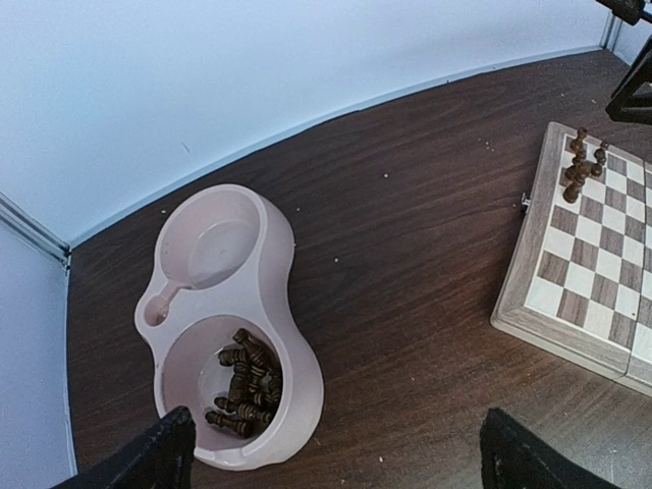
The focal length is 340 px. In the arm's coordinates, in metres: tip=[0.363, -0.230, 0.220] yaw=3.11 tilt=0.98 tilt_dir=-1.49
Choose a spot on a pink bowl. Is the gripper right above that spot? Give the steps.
Pink bowl: pixel (295, 336)
Spot straight below the gripper: (379, 436)
Gap right in the image ≈ -0.071 m
Gap up in the image ≈ 0.090 m
Image right, in the arm's axes = (cos(yaw), sin(yaw)) = (cos(3.11), sin(3.11)) = (-1.000, 0.032)
Image up, in the arm's axes = (-sin(yaw), cos(yaw)) = (-0.032, -1.000)
Move = gap right · image right + gap up · image up = -0.071 · (-1.000, 0.032) + 0.090 · (-0.032, -1.000) = (0.068, -0.092) m
Target = tip + move = (0.363, -0.230) + (0.068, -0.092) = (0.431, -0.322) m
Distance to move = √(0.068² + (-0.092)²) = 0.114 m
Lined up (within 0.02 m)? 0.114 ≥ 0.02, so no
